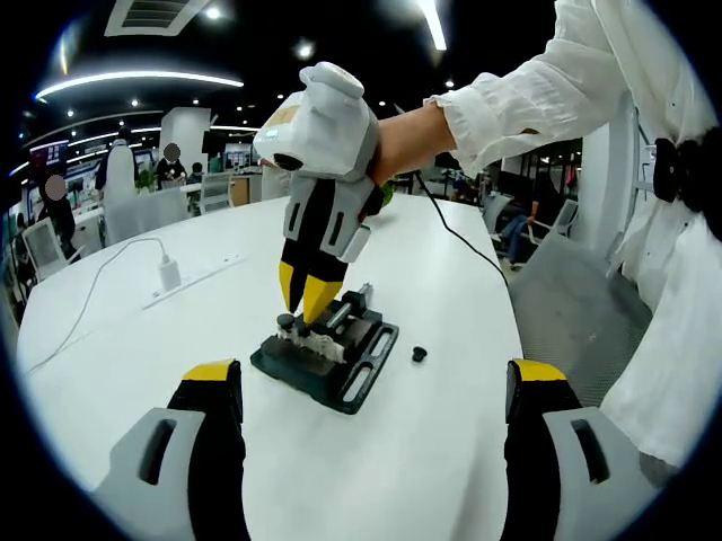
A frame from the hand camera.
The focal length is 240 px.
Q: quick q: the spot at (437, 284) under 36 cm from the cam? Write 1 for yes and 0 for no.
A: 0
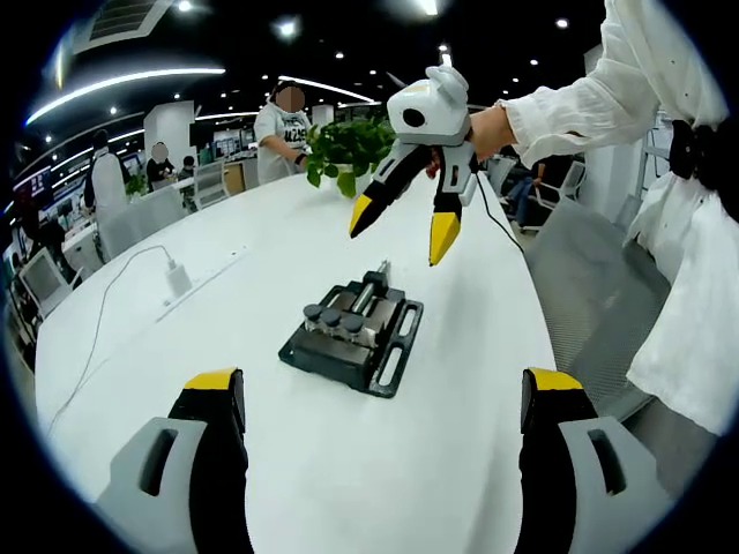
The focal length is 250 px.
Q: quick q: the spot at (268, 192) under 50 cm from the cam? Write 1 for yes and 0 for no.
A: 0
